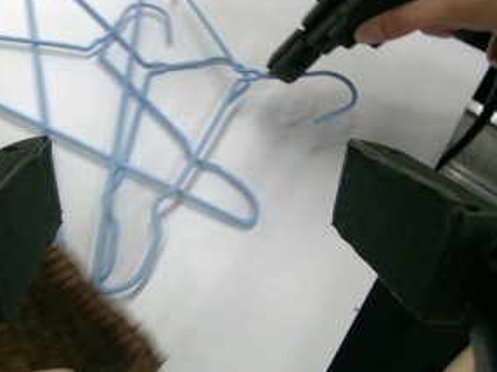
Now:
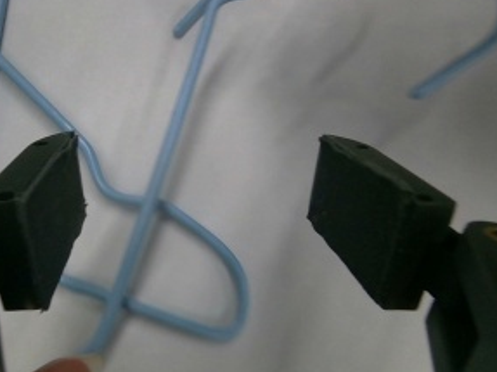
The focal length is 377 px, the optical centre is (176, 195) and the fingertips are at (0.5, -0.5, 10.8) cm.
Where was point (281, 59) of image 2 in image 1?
[268, 109]
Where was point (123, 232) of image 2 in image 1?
[180, 165]
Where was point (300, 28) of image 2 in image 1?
[280, 98]
